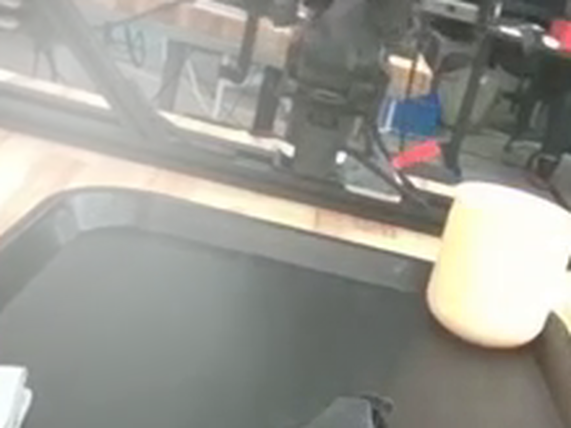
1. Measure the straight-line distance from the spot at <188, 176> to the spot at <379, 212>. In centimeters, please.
The straight-line distance between the spot at <188, 176> and the spot at <379, 212> is 16.6 cm.
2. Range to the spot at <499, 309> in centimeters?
The estimated depth of the spot at <499, 309> from the camera is 54.2 cm.
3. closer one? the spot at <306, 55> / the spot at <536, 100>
Between the spot at <306, 55> and the spot at <536, 100>, the one that comes first in depth is the spot at <306, 55>.
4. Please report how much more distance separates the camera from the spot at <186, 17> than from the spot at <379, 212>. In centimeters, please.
Along the viewing axis, the spot at <186, 17> lies beyond the spot at <379, 212> by 90.3 cm.
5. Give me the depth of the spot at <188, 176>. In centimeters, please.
Along the camera's viewing axis, the spot at <188, 176> is 75.7 cm out.
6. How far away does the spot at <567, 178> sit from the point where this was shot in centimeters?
From the viewpoint of this photo, the spot at <567, 178> is 440.2 cm away.
